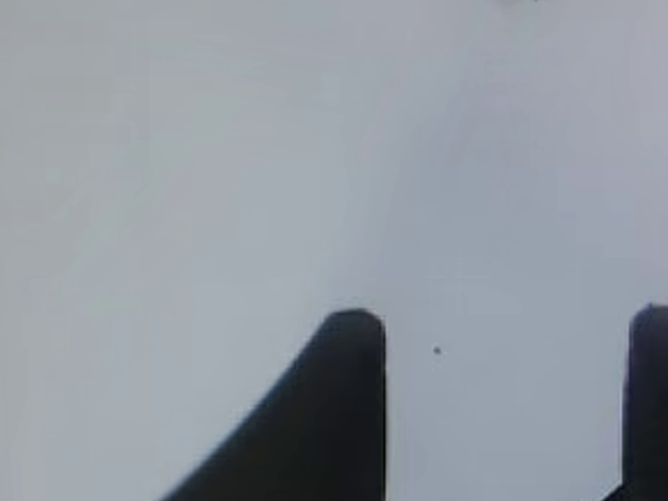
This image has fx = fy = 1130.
camera depth of point (99, 378) ... 317 mm.
point (379, 185) depth ... 313 mm.
point (60, 221) depth estimate ... 306 mm.
point (379, 185) ↔ point (435, 12) distance ... 50 mm.
camera range to point (554, 203) ... 320 mm.
point (662, 440) depth value ... 101 mm.
Distance (point (554, 203), point (430, 40)) ... 60 mm.
range to point (435, 12) ... 303 mm.
